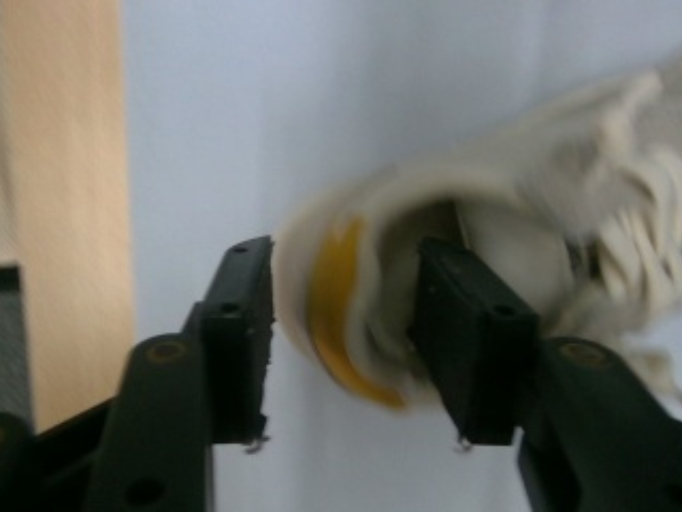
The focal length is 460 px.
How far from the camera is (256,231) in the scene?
15.3cm

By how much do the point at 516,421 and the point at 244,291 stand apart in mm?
50

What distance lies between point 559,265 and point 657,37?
107mm

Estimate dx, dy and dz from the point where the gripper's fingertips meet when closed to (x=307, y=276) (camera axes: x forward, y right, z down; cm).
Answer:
(1.6, -0.8, -0.1)

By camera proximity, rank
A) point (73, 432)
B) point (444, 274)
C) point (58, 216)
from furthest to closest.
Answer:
point (58, 216) > point (444, 274) > point (73, 432)

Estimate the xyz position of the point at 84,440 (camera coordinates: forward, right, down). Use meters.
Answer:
(0.063, -0.037, 0.026)

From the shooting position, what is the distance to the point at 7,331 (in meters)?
0.81

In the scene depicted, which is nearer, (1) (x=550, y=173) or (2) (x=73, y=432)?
(2) (x=73, y=432)

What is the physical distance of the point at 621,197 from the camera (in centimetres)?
12.0

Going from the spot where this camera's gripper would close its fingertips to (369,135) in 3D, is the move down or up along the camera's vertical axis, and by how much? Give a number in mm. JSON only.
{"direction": "up", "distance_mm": 46}

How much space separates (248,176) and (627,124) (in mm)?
107

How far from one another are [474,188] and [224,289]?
5.9 cm

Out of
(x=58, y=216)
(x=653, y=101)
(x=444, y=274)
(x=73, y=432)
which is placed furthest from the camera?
(x=58, y=216)

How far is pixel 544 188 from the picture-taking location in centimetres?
11.0

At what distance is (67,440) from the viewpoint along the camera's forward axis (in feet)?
0.20

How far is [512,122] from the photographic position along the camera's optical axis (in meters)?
0.16

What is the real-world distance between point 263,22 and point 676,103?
12.0 centimetres

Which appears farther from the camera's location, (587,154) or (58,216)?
(58,216)

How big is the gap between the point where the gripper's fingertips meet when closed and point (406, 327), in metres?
0.02

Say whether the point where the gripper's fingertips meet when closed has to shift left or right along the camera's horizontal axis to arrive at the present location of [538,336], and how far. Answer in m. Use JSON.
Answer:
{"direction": "right", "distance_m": 0.032}

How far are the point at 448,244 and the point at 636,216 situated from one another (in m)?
0.05

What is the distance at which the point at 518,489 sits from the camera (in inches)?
7.58

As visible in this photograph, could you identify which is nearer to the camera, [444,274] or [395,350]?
[444,274]

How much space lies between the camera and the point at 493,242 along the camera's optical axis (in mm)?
113

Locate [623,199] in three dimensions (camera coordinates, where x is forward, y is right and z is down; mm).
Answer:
(120, 69, -14)

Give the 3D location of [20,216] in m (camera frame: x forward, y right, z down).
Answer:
(0.158, -0.117, -0.014)

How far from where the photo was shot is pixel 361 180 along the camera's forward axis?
0.15 metres
